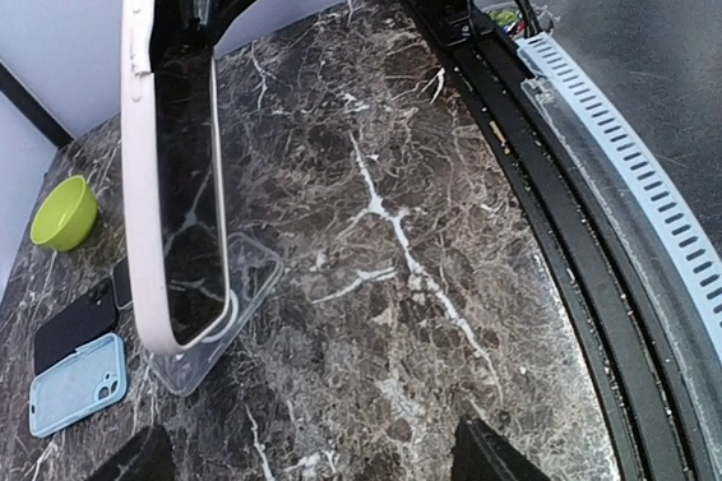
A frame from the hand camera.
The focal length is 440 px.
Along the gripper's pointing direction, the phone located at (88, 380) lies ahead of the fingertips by 225 mm.
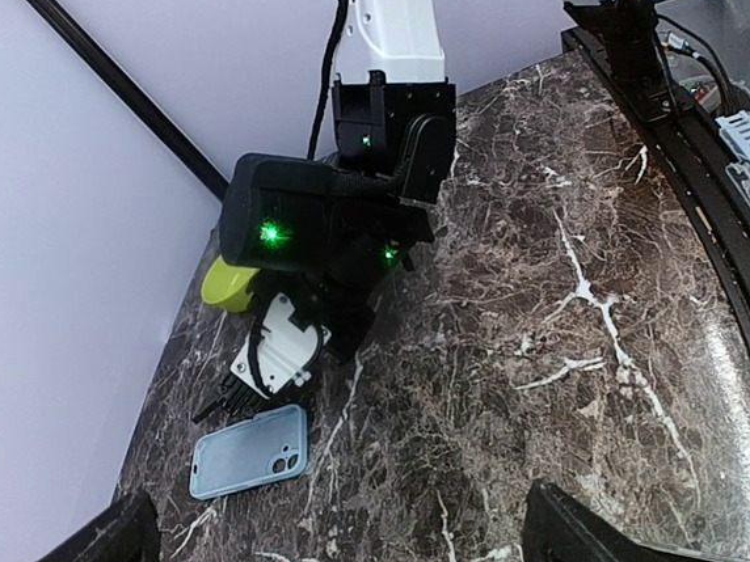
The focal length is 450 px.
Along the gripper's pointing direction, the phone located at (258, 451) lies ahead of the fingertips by 254 mm.
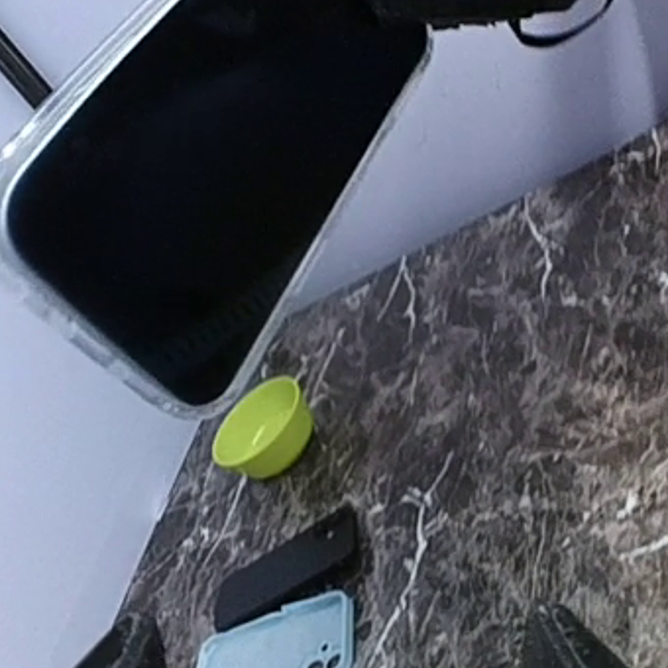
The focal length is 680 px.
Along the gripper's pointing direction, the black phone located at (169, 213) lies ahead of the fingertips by 68 mm.
